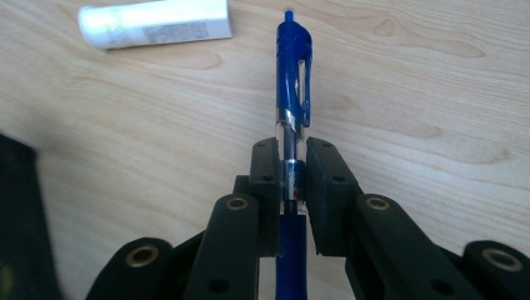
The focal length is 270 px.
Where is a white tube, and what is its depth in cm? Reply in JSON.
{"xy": [155, 23], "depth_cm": 16.4}
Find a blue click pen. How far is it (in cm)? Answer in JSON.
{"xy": [291, 80], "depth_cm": 11.4}
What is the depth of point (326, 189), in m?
0.07
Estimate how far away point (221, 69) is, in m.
0.17
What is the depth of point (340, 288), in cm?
12.6
